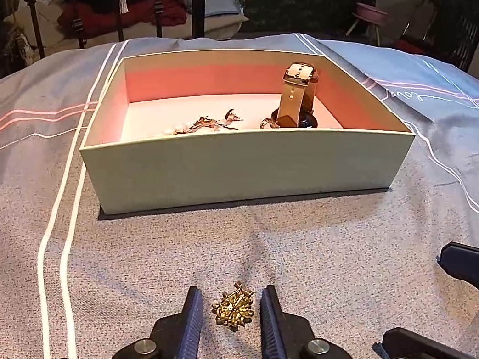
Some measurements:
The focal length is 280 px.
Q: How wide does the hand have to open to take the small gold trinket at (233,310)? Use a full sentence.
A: Side to side, the width of the small gold trinket at (233,310) is about 2.1 cm.
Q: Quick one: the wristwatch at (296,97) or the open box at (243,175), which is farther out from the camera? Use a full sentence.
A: Comparing the wristwatch at (296,97) and the open box at (243,175), the more distant object is the wristwatch.
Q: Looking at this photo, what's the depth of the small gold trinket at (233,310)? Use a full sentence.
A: Seen from the camera, the small gold trinket at (233,310) lies at a depth of 11.9 cm.
